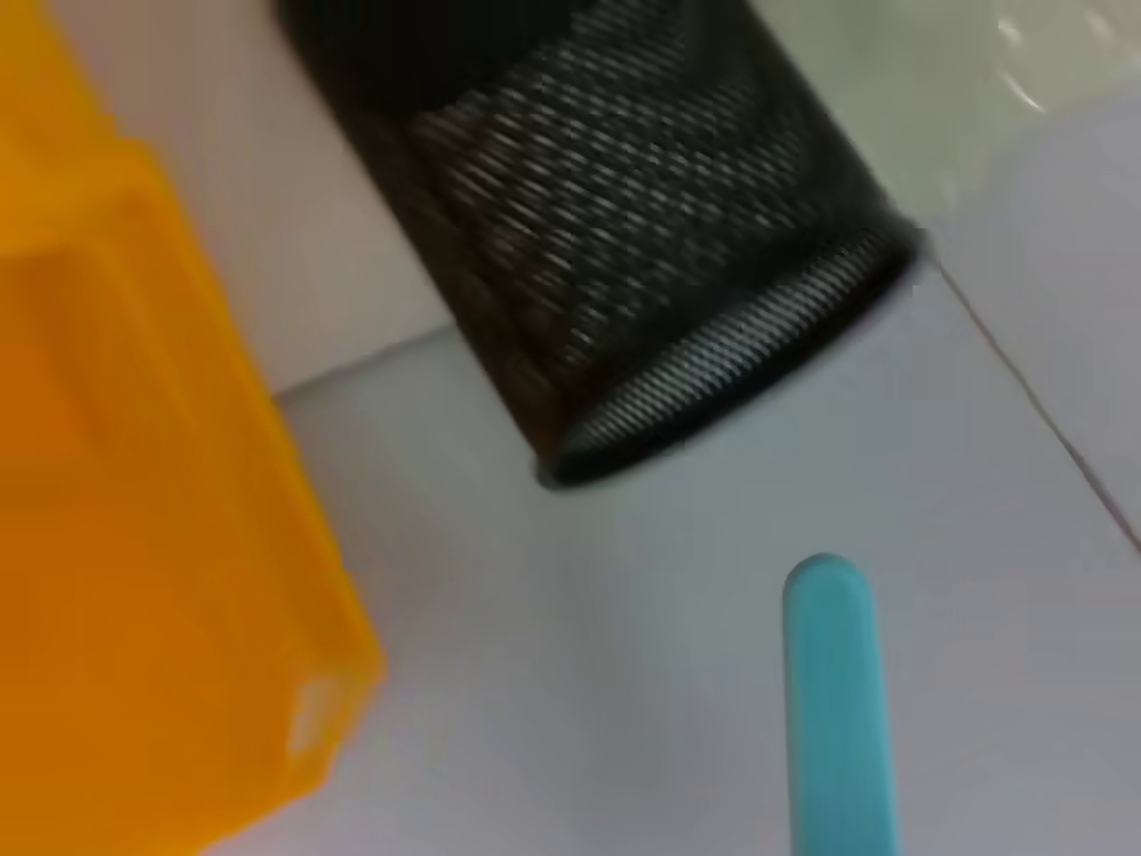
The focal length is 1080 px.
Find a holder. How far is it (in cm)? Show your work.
Pixel: (662, 214)
Edges: (420, 256), (780, 48)
Size in the image = sqrt((780 - 420)^2 + (256 - 48)^2) = 416 px
Actual size: about 7.0 cm
Distance from the camera = focal length * actual size / size in the image = 1080 * 7.0 / 416 = 18.2 cm
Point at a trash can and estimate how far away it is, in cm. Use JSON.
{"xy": [127, 444], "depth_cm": 33.0}
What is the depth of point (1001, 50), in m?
0.362
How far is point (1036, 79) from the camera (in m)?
0.367
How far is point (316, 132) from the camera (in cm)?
25.3
